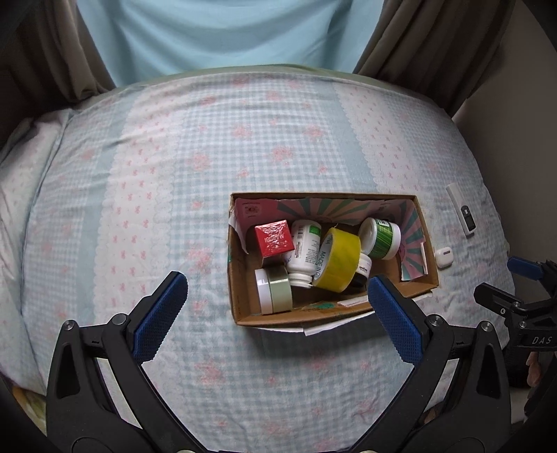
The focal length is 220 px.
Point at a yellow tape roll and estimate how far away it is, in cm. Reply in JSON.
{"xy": [339, 259], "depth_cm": 27.7}
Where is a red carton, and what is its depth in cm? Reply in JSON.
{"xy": [274, 238], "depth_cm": 26.2}
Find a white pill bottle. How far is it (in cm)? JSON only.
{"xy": [303, 251], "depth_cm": 32.1}
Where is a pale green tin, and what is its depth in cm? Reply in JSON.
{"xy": [275, 292], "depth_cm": 27.0}
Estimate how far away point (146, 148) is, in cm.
41.7
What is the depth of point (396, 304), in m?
0.080
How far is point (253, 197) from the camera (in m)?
0.298
